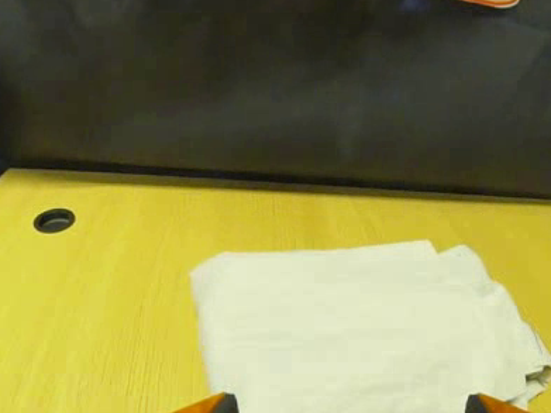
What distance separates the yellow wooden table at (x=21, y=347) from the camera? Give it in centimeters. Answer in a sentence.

The depth of the yellow wooden table at (x=21, y=347) is 34.1 cm.

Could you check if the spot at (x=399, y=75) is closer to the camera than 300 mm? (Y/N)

N

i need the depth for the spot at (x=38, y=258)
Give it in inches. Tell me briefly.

The spot at (x=38, y=258) is at a depth of 17.6 in.

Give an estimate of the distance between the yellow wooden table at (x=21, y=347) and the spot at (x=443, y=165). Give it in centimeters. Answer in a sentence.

As the crow flies, the yellow wooden table at (x=21, y=347) to the spot at (x=443, y=165) is 55.6 cm.

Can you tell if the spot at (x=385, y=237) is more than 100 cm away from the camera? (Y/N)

N

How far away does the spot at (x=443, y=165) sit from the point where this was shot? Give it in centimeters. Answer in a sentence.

From the lens, the spot at (x=443, y=165) is about 57.9 cm away.

